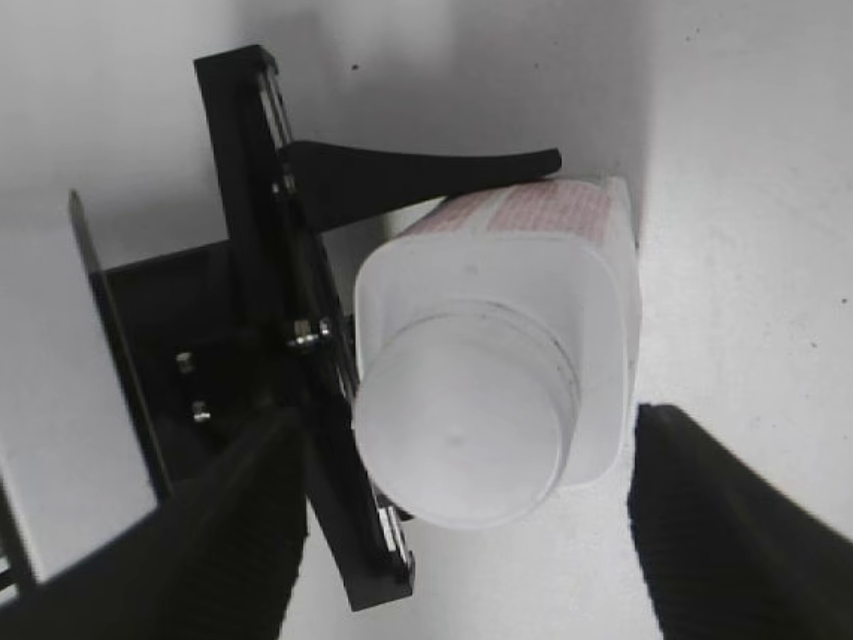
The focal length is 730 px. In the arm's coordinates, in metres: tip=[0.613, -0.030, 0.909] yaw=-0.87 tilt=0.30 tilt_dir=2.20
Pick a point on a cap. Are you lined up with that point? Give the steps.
Cap: pixel (463, 414)
Where the gripper would land: (478, 443)
Offset right in the picture: about -0.003 m
Offset up in the picture: about 0.005 m
Picture right, in the arm's axes = (cos(yaw), sin(yaw)) = (cos(-0.87), sin(-0.87)) = (0.645, -0.764)
Picture up, in the arm's axes = (-sin(yaw), cos(yaw)) = (0.764, 0.645)
Move = offset right * picture right + offset up * picture up = -0.003 * (0.645, -0.764) + 0.005 * (0.764, 0.645) = (0.002, 0.006) m
Goal = tip + move = (0.613, -0.030) + (0.002, 0.006) = (0.615, -0.024) m
Length of the move = sqrt(0.002^2 + 0.006^2) = 0.006 m
Lined up (within 0.02 m)? 0.006 < 0.02, so yes
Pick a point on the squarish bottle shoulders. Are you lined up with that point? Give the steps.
Squarish bottle shoulders: pixel (599, 298)
Where the gripper would land: (478, 443)
Offset right in the picture: about 0.016 m
Offset up in the picture: about 0.016 m
Picture right, in the arm's axes = (cos(yaw), sin(yaw)) = (cos(-0.87), sin(-0.87)) = (0.645, -0.764)
Picture up, in the arm's axes = (-sin(yaw), cos(yaw)) = (0.764, 0.645)
Move = offset right * picture right + offset up * picture up = 0.016 * (0.645, -0.764) + 0.016 * (0.764, 0.645) = (0.023, -0.002) m
Goal = tip + move = (0.613, -0.030) + (0.023, -0.002) = (0.636, -0.032) m
Length of the move = sqrt(0.023^2 + (-0.002)^2) = 0.023 m
Lined up (within 0.02 m)? 0.023 >= 0.02, so no
